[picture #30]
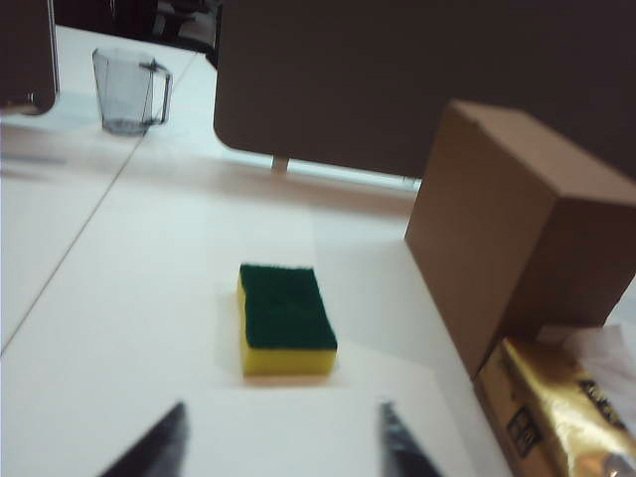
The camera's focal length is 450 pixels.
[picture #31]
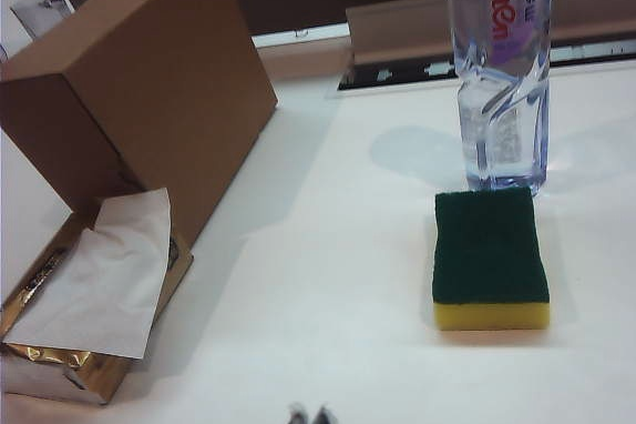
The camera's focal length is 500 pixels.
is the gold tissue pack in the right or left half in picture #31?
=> left
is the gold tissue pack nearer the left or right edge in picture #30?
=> right
